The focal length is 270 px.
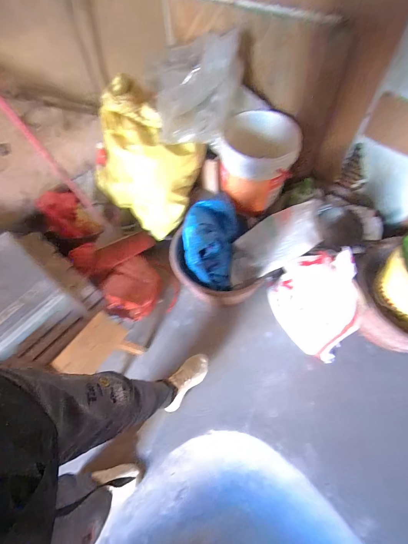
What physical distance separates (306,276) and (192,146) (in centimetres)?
64.1

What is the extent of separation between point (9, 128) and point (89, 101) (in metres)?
0.36

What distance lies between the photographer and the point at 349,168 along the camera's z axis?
1177 millimetres

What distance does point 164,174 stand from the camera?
110.2 centimetres

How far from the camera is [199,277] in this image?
1068 mm

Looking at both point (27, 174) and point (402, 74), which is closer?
point (402, 74)

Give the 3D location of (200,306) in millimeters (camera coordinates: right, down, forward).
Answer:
(-15, 161, 1248)

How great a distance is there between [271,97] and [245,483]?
1.58 metres

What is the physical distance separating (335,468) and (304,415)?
17.9 cm

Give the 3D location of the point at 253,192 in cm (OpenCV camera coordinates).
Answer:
(21.2, -33.7, 114.3)

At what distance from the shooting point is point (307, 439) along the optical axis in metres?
0.98

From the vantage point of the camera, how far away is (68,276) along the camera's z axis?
3.767 ft

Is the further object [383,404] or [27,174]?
[27,174]

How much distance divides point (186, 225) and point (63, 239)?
1.921ft

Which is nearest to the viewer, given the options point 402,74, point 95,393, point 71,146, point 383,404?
point 95,393

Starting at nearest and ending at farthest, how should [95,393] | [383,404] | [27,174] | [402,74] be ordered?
[95,393] < [402,74] < [383,404] < [27,174]

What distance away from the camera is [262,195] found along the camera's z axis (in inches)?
45.83

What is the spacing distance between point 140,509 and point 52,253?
1050mm

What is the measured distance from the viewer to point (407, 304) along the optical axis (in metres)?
0.94

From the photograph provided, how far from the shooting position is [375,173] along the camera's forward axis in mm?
1140

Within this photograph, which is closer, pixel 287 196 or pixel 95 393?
pixel 95 393

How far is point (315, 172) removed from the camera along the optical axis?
1.16 meters

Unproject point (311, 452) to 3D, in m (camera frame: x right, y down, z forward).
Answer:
(0.384, 0.646, 0.960)
